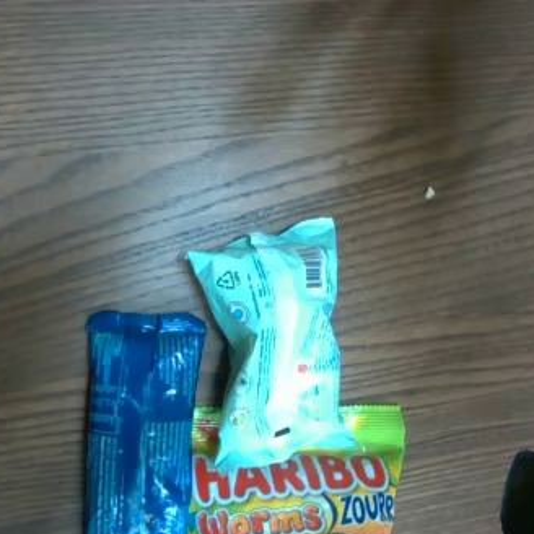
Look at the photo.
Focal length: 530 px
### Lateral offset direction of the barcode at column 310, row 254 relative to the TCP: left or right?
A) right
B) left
A) right

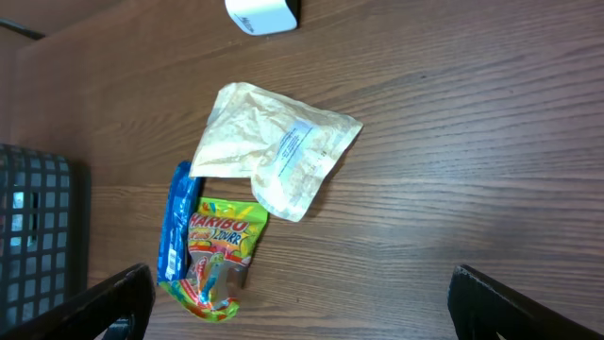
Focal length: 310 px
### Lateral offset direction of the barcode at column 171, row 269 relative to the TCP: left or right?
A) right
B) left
B) left

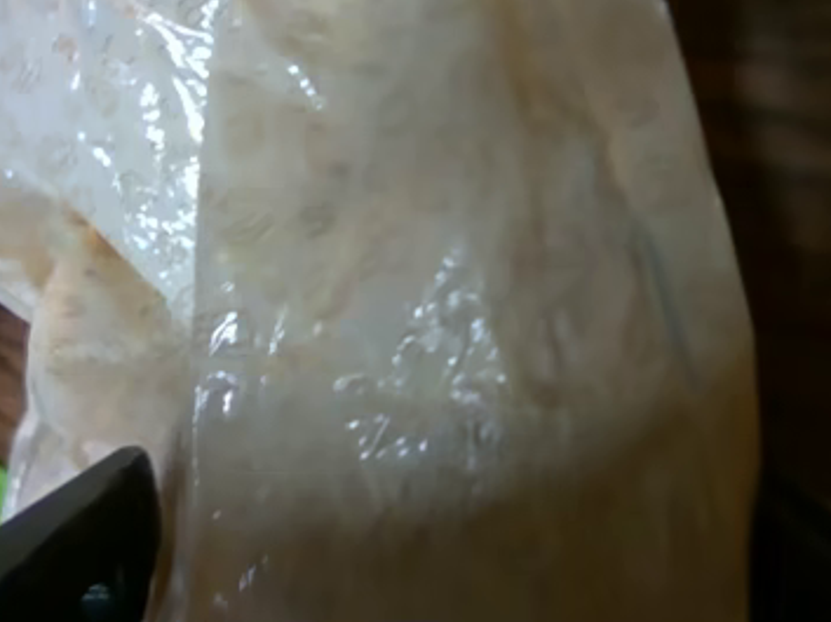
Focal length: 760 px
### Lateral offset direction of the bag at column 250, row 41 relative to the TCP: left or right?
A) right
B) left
B) left

